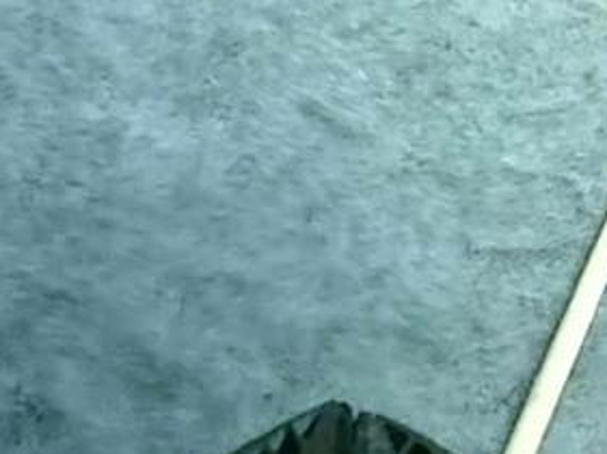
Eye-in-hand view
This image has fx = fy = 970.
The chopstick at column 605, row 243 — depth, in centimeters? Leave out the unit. 22
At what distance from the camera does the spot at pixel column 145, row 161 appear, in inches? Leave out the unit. 9
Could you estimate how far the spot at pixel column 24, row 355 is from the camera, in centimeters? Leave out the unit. 19
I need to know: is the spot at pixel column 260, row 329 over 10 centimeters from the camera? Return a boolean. true
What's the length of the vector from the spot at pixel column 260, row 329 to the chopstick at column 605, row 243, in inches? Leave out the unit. 3
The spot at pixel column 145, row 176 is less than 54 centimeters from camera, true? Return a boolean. true
